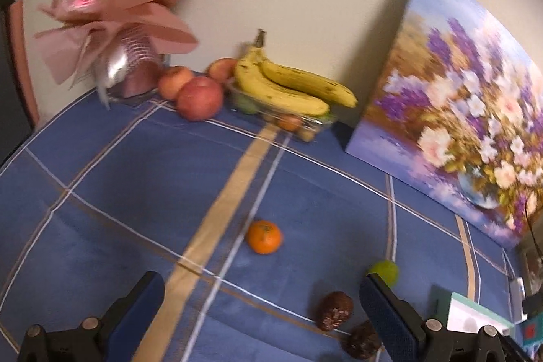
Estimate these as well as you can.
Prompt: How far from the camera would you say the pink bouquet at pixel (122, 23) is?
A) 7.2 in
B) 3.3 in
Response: A

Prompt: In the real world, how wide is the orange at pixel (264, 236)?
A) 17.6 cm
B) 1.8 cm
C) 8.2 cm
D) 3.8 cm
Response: D

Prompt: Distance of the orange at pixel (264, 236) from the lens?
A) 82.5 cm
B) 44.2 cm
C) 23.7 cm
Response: C

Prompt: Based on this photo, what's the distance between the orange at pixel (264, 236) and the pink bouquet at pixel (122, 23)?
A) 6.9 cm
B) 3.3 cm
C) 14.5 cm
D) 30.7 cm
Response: D

